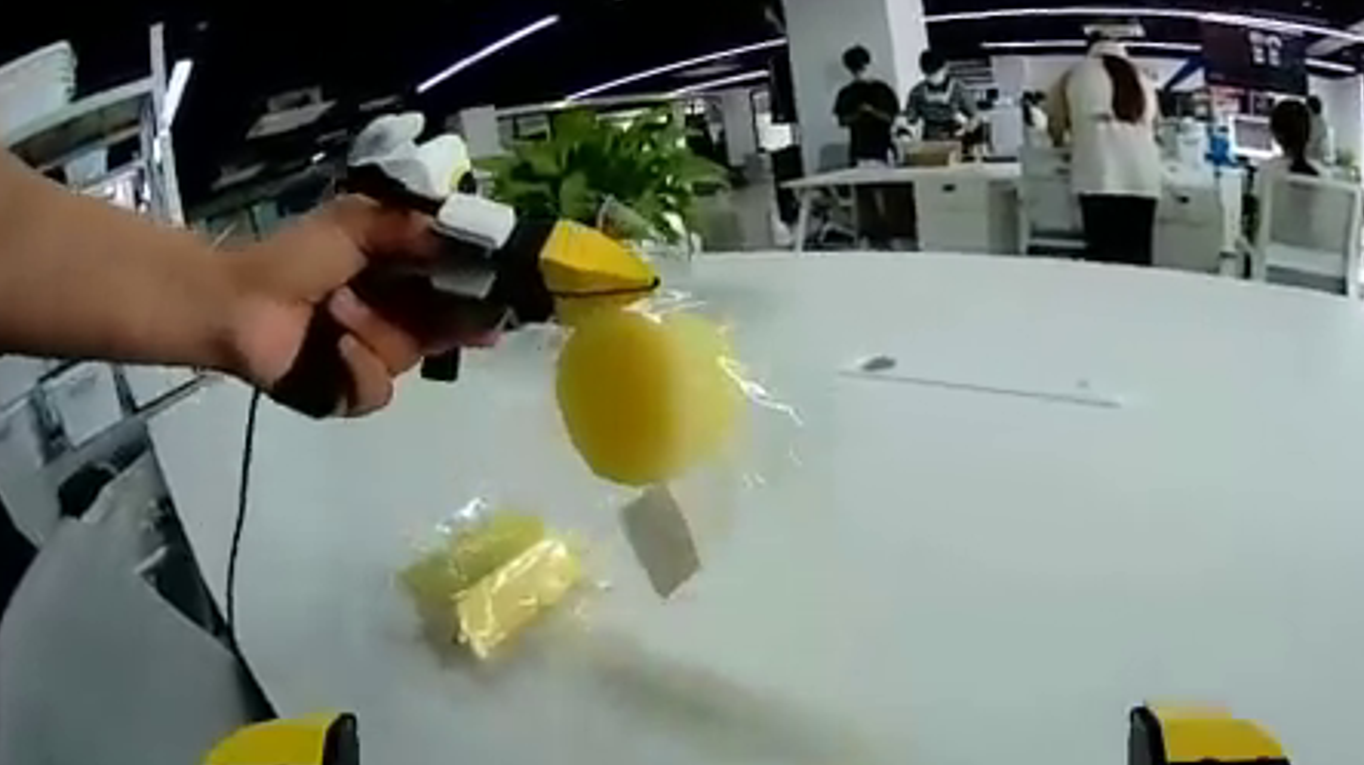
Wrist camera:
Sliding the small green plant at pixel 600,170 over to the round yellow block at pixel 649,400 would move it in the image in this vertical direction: down.
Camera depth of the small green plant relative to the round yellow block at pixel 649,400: farther.
